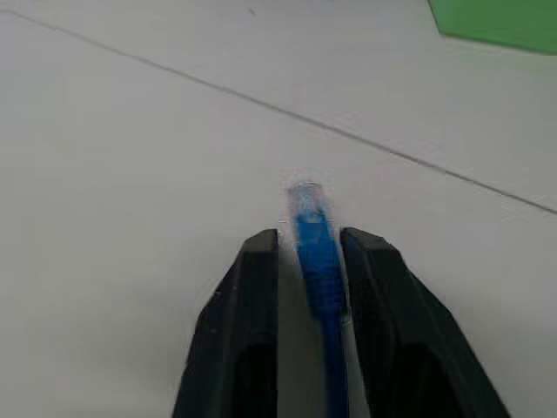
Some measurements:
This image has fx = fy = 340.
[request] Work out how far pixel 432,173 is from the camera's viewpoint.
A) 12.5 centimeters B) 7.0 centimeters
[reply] A) 12.5 centimeters
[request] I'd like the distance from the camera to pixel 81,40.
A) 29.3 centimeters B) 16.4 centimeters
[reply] B) 16.4 centimeters
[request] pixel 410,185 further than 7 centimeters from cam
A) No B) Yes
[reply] B) Yes
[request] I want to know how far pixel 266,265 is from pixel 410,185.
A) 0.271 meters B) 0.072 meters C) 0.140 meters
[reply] B) 0.072 meters
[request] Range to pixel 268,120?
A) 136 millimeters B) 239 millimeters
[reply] A) 136 millimeters
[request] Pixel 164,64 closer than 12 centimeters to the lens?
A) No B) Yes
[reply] A) No
